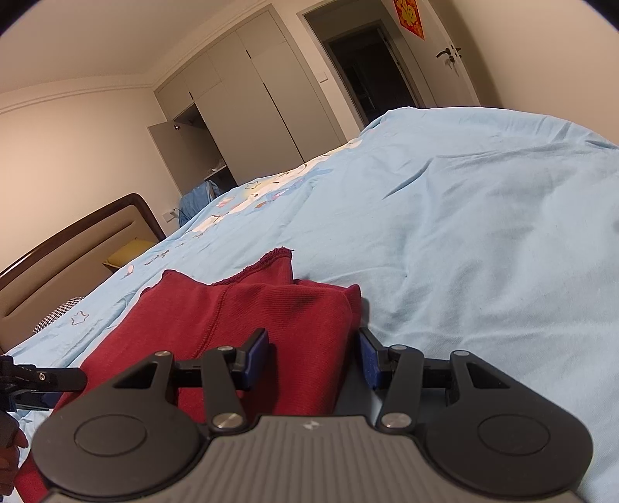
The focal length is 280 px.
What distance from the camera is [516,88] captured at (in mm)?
1356

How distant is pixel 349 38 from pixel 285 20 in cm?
150.6

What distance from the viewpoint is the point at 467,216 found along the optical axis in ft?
0.60

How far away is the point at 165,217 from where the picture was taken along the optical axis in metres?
2.67

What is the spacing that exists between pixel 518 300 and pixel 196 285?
0.22m

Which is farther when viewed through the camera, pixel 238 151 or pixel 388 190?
pixel 238 151

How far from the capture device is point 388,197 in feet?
1.04

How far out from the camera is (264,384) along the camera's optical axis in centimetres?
11.9

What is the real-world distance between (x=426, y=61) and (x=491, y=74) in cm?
59.8

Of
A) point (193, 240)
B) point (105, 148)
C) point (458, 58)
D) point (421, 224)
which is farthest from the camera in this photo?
point (105, 148)

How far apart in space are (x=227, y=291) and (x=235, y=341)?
0.05m

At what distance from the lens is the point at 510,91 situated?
145.0 centimetres

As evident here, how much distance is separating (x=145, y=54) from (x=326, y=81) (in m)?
2.14

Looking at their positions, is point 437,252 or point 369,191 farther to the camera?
point 369,191

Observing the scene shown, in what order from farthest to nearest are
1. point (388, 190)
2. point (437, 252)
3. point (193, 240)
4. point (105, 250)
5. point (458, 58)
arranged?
1. point (105, 250)
2. point (458, 58)
3. point (193, 240)
4. point (388, 190)
5. point (437, 252)

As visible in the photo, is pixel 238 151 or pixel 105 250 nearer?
pixel 105 250

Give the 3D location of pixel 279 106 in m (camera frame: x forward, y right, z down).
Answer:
(2.622, -0.336, -1.637)

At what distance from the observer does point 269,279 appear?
230mm

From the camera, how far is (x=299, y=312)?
0.14m

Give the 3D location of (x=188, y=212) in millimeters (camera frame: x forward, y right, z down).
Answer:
(2784, -1300, -566)

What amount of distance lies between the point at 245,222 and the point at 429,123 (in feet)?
1.62

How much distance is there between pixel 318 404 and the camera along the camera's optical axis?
0.336 ft

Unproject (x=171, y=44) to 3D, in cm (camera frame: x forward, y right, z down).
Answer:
(230.5, -164.4, -259.7)
